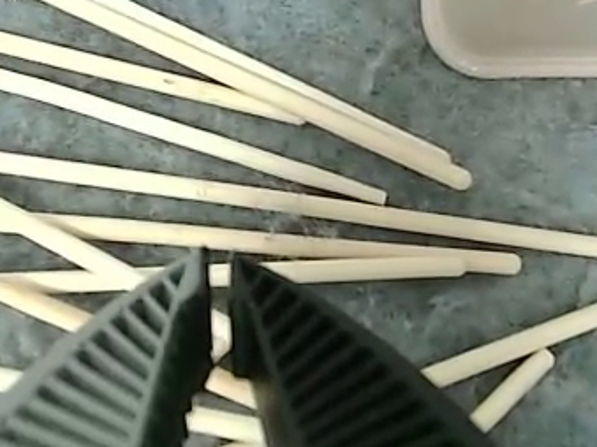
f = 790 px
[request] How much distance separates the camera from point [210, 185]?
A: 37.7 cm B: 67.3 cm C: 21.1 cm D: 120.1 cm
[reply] C: 21.1 cm
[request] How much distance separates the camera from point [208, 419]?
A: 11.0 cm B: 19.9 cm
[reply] B: 19.9 cm
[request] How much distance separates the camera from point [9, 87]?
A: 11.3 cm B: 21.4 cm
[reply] B: 21.4 cm
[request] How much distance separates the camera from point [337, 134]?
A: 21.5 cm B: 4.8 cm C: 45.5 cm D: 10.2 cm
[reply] A: 21.5 cm
